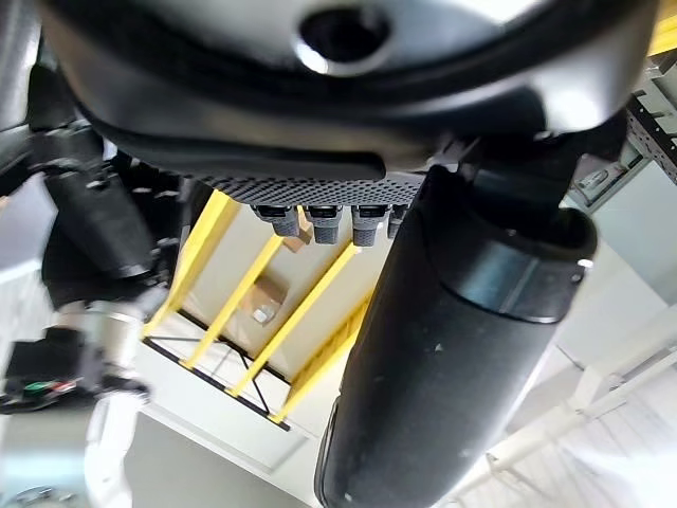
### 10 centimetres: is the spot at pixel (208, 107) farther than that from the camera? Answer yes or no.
no

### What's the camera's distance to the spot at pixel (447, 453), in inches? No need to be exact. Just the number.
4

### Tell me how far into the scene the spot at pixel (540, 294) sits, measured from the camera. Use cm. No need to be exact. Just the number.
7

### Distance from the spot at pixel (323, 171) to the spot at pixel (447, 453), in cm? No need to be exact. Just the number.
9

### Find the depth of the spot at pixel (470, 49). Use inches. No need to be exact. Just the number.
2

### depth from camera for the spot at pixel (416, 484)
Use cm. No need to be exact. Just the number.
10

